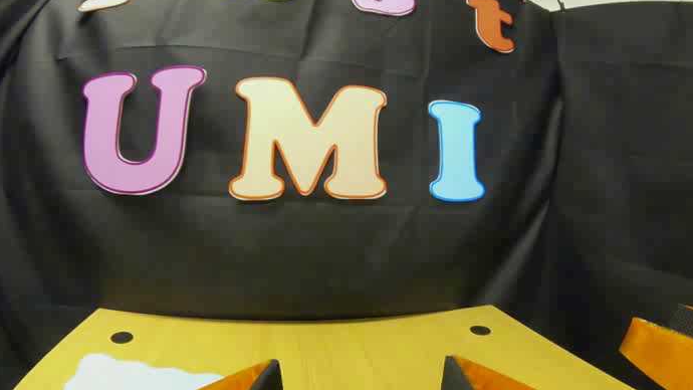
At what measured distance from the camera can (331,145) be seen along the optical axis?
2.092 feet

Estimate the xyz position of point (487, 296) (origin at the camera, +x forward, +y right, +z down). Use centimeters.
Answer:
(73.4, 36.5, 29.0)

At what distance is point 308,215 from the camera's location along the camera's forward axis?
63.0 cm

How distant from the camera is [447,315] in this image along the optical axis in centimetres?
69.2

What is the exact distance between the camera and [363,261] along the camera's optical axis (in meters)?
0.657

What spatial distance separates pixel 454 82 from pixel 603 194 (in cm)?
48.7

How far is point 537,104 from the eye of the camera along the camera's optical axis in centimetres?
71.1

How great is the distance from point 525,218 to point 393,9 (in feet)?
2.254

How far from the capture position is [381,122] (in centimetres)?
67.8

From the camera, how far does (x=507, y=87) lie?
723 millimetres

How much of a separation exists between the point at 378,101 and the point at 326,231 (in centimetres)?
32.9

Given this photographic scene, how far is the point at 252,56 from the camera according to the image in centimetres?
60.7

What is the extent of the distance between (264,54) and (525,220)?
757 mm

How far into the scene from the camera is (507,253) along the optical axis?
0.729 meters

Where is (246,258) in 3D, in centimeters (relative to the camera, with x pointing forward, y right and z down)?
(61.4, -20.3, 14.2)

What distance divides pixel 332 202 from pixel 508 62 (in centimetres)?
64.5

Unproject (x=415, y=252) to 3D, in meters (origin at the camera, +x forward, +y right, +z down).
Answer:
(0.675, 0.150, 0.141)

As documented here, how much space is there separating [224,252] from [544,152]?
816 mm
